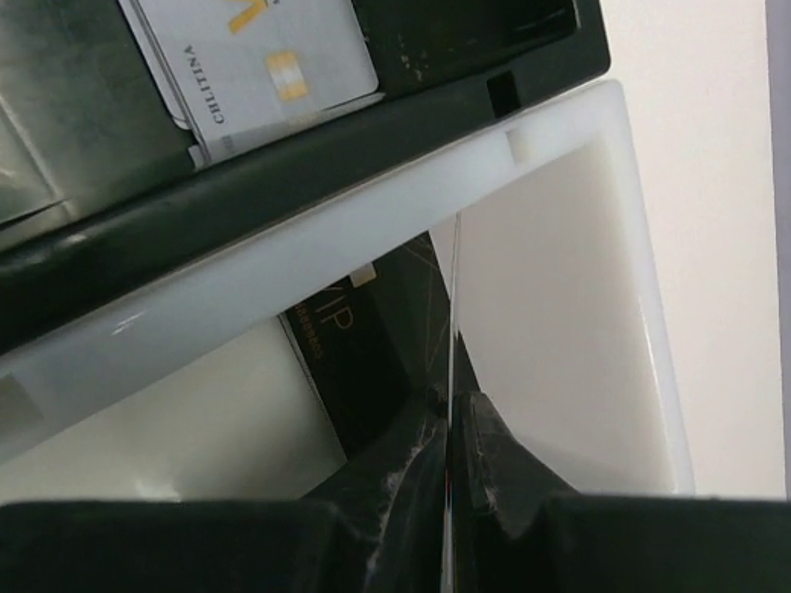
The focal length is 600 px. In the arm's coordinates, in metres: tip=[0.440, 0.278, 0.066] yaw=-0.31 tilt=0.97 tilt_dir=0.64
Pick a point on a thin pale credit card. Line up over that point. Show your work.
Thin pale credit card: at (254, 49)
Going straight down, the gripper lands at: (361, 372)
Offset right in the picture ≈ -0.031 m
Offset up in the picture ≈ 0.087 m
Picture right, in the arm's axes = (cos(yaw), sin(yaw)) = (cos(-0.31), sin(-0.31)) = (0.952, -0.305)
Picture up, in the arm's axes = (-sin(yaw), cos(yaw)) = (0.305, 0.952)
Move = offset right × picture right + offset up × picture up = -0.031 × (0.952, -0.305) + 0.087 × (0.305, 0.952) = (-0.003, 0.092) m
Target = tip + move = (0.440, 0.278) + (-0.003, 0.092) = (0.437, 0.370) m
Length of the move = √((-0.003)² + 0.092²) = 0.092 m
Lined up before moving (within 0.02 m)? 0.092 ≥ 0.02, so no
